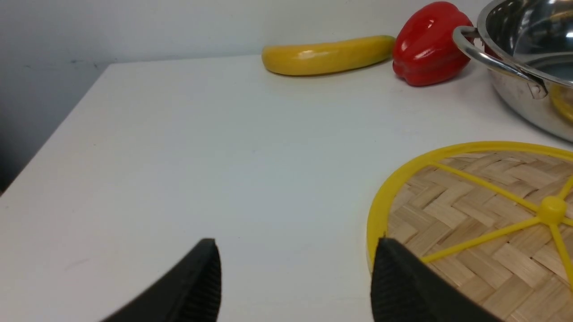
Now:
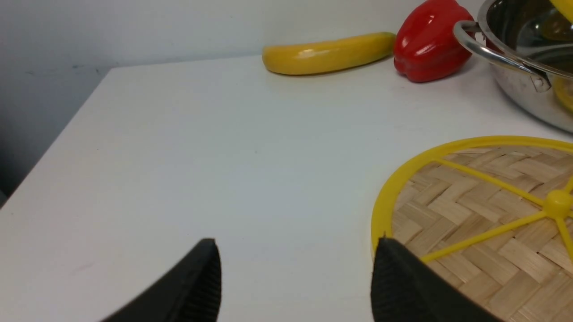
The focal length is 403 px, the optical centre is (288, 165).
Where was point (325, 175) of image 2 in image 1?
[322, 177]
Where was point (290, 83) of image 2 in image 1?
[289, 84]
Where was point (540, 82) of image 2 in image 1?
[537, 89]
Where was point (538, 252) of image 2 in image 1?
[531, 257]
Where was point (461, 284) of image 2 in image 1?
[456, 287]
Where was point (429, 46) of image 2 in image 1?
[428, 51]
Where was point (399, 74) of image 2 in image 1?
[398, 77]
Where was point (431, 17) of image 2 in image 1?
[431, 21]
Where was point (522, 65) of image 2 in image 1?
[519, 72]
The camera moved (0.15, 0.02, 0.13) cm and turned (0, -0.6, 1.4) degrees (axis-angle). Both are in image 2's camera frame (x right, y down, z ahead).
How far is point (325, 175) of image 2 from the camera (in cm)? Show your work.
Same point in image 1: (322, 177)
Lens distortion: small
Corrected for the turn = (322, 177) rotated by (0, 0.6, -1.4) degrees = (327, 176)
Shift in x = 327 - 325 = 2 px, too small to triangulate
Depth ≈ 34.7 cm
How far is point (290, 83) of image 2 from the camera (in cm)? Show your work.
Same point in image 1: (289, 84)
Lens distortion: small
Corrected for the turn = (289, 84) rotated by (0, 0.6, -1.4) degrees = (291, 84)
Shift in x = 291 - 290 = 1 px, too small to triangulate
Depth ≈ 48.3 cm
